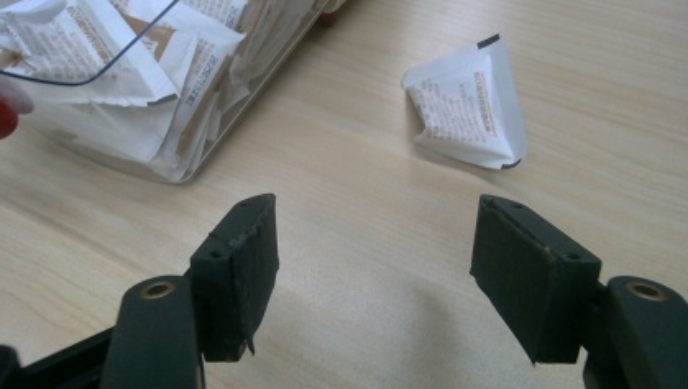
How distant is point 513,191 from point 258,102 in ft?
0.403

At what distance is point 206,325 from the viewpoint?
0.070 metres

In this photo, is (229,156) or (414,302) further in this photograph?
(229,156)

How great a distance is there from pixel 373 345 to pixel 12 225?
0.457 feet

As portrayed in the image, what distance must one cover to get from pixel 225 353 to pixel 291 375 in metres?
0.045

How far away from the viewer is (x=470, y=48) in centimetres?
17.0

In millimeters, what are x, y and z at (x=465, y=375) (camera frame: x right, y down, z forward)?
(38, 57, 112)

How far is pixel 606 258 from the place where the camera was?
13.6cm

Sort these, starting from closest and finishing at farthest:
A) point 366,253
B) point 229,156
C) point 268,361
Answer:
point 268,361
point 366,253
point 229,156

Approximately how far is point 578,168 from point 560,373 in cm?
9.6

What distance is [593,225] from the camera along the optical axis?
14.4cm

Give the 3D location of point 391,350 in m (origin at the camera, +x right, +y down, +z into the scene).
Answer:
(0.015, 0.050, 0.115)

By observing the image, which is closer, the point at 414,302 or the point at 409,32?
the point at 414,302

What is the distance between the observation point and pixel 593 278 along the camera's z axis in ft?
0.217

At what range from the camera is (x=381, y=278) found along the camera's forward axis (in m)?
0.128

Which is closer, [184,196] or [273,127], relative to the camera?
[184,196]

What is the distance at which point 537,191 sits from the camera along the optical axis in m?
0.152

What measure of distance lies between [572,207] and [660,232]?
35mm

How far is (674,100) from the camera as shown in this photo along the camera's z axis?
0.619 ft

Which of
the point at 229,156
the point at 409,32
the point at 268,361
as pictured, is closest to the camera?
the point at 268,361

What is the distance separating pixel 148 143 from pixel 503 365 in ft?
0.462

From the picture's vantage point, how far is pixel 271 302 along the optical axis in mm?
121

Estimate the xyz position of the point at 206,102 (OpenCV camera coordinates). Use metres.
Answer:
(-0.053, -0.035, 0.136)
